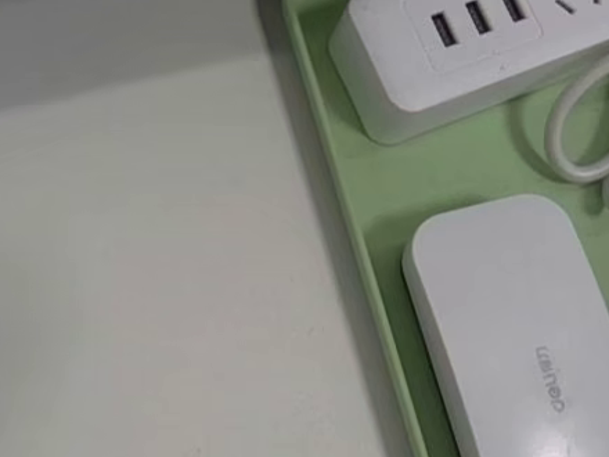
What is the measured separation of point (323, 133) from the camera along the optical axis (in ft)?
1.08

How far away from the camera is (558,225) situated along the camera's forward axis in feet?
1.04

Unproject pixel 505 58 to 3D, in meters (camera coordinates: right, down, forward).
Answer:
(0.070, -0.058, 0.328)

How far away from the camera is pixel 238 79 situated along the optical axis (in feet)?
1.12

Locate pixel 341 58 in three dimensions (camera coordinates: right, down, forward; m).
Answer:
(0.013, -0.061, 0.338)

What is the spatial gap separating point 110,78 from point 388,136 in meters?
0.10

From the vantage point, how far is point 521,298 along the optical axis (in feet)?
1.00

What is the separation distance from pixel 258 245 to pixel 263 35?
83 mm

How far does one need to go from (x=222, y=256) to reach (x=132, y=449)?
75 millimetres

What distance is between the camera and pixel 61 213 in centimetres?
31.5

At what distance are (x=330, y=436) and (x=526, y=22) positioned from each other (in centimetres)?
16.2

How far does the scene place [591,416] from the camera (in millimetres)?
296

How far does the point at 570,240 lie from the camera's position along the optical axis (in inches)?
12.47

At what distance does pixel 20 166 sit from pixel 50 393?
3.23 inches

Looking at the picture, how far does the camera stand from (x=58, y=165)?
12.60 inches

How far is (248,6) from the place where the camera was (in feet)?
1.15

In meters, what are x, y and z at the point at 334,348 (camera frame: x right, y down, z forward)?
(0.010, 0.043, 0.319)

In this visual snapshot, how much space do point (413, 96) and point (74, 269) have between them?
13.2cm
